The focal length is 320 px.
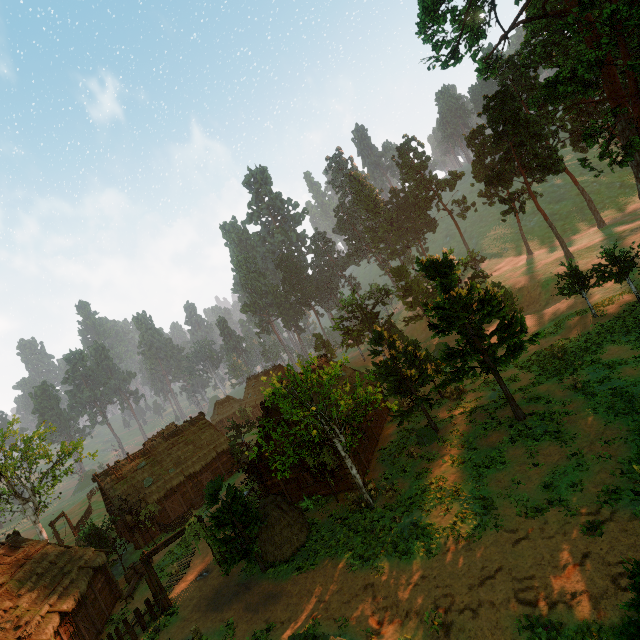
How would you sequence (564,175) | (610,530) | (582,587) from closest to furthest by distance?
(582,587) < (610,530) < (564,175)

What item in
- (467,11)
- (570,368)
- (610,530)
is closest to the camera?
(610,530)

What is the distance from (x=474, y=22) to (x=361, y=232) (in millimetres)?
46996

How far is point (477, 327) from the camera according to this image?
18.8 metres

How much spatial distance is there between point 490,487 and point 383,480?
7.21 m

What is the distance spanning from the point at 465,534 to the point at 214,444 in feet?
101

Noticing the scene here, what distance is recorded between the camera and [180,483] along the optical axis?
34406 millimetres

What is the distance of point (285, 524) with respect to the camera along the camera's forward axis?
19.6 m

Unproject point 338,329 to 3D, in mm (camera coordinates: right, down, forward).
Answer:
(2869, 1473, 49625)

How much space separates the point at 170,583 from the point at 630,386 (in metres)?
31.4

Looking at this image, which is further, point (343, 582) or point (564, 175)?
point (564, 175)

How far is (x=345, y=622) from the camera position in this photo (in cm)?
1352

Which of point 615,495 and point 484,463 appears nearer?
point 615,495

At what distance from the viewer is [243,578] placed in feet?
61.9

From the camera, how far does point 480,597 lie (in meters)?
11.8

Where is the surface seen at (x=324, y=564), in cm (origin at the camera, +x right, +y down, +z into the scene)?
(24, 1314, 1720)

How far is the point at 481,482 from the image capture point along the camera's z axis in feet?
55.4

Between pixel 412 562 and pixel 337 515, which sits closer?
pixel 412 562

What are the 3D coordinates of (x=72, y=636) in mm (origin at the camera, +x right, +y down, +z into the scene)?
(-14272, 18251, 18453)

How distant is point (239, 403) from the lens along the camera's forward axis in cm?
6619

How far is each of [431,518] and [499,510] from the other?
3.36m

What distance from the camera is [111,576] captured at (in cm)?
2367

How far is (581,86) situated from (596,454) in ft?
89.5
